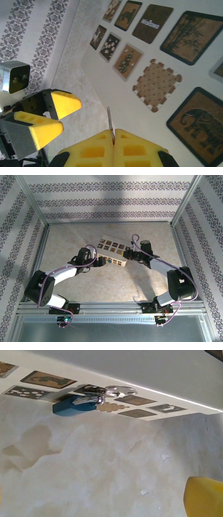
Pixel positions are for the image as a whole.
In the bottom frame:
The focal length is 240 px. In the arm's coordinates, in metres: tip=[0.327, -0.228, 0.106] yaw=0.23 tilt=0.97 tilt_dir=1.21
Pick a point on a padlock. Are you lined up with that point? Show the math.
Padlock: pixel (74, 405)
Going straight down, the gripper lands at: (7, 481)
Offset right in the picture ≈ 0.031 m
Offset up in the picture ≈ 0.051 m
Picture right, in the arm's axes = (cos(yaw), sin(yaw)) = (cos(0.23), sin(0.23)) = (0.974, 0.228)
Picture up, in the arm's axes = (-sin(yaw), cos(yaw)) = (-0.228, 0.974)
Move = offset right × picture right + offset up × picture up = 0.031 × (0.974, 0.228) + 0.051 × (-0.228, 0.974) = (0.019, 0.057) m
Goal = tip + move = (0.327, -0.228) + (0.019, 0.057) = (0.346, -0.171) m
Length of the move = √(0.019² + 0.057²) = 0.060 m
Lined up (within 0.02 m)? 0.060 ≥ 0.02, so no
